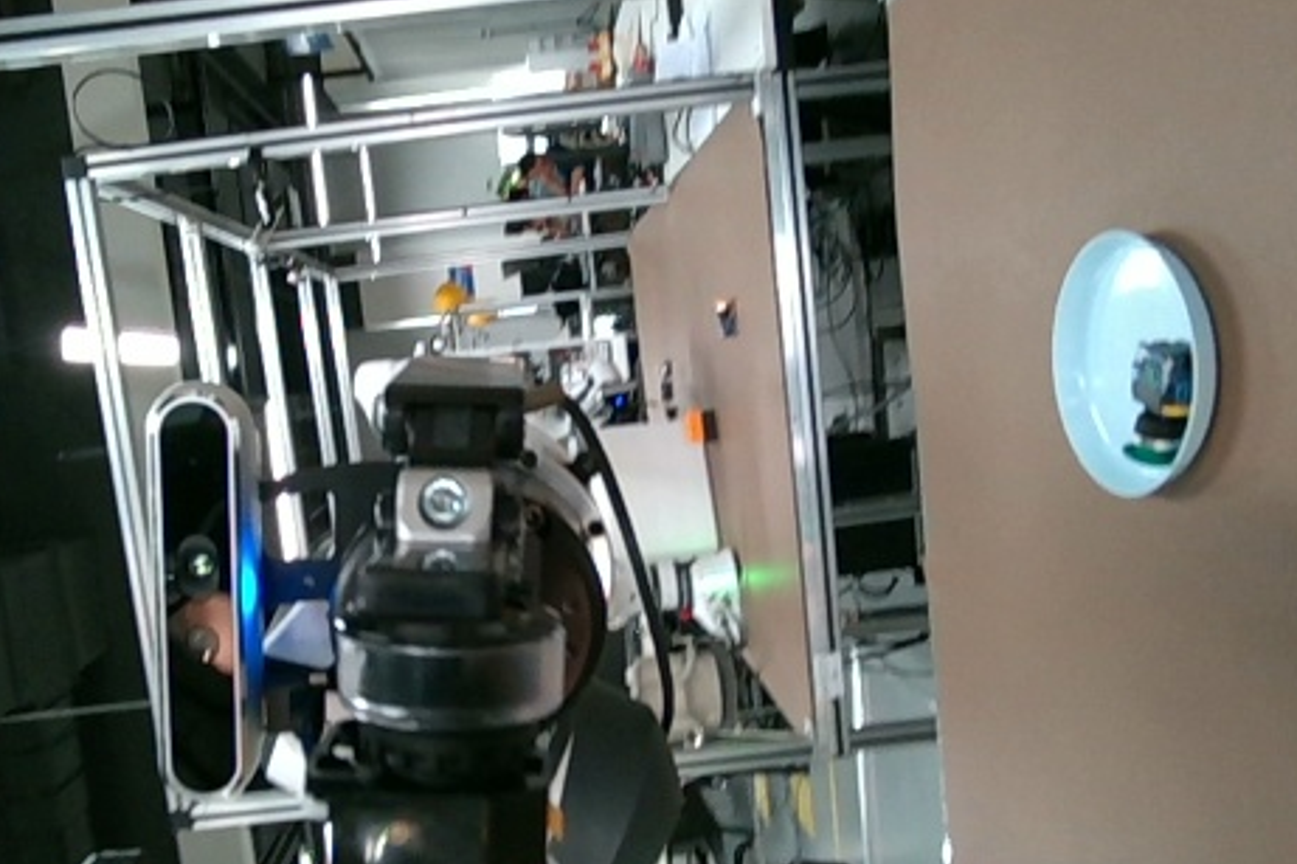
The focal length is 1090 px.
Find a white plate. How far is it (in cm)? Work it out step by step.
Location: (1129, 294)
Endpoints: (1133, 234), (1133, 496)
Apparent size = 496 - 234 = 262 px
Physical size ~ 17.9 cm
Distance from the camera = focal length * physical size / apparent size = 1090 * 17.9 / 262 = 74.5 cm
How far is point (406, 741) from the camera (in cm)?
16.3
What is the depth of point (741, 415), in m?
2.260
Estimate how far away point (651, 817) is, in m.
0.420
